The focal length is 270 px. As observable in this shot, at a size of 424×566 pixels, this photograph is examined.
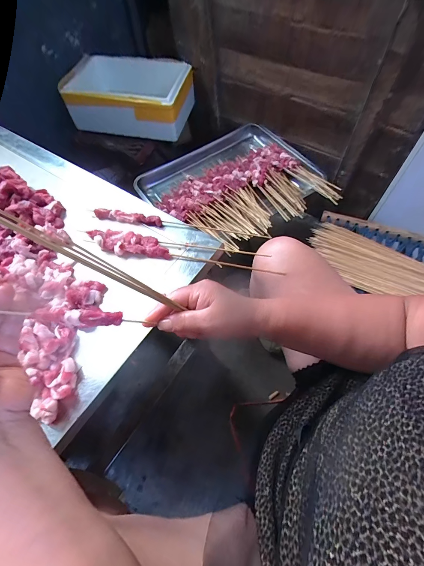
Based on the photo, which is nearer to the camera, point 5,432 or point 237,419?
point 5,432

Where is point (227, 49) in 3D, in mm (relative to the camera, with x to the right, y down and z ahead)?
(41, -622, 727)

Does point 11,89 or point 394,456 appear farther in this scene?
point 11,89

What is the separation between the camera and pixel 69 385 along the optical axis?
11.67 inches

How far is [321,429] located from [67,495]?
24.3 centimetres

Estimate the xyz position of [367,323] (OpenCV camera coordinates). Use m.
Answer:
(0.184, 0.048, 0.321)

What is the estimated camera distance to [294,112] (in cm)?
85.2

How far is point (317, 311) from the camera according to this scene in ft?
1.111

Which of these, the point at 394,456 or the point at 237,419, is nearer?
the point at 394,456

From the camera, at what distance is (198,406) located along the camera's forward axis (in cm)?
78.0

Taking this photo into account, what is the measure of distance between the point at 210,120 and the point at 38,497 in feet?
3.555

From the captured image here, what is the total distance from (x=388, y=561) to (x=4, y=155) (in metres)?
0.705

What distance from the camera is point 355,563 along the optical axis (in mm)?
163

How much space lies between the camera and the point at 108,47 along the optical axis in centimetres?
100.9

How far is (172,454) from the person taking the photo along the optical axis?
727 millimetres

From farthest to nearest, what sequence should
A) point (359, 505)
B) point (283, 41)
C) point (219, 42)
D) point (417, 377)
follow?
point (219, 42) → point (283, 41) → point (417, 377) → point (359, 505)

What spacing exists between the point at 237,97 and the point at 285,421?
3.118 ft

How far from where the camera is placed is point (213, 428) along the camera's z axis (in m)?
0.759

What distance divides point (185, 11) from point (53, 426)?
96.7cm

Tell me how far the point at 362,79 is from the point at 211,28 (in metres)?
0.399

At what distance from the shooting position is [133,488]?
2.256ft

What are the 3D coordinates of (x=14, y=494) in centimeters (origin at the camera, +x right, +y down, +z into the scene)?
(-11.9, 12.8, 16.4)

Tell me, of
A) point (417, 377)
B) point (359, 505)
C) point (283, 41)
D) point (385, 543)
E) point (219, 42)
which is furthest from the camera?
point (219, 42)
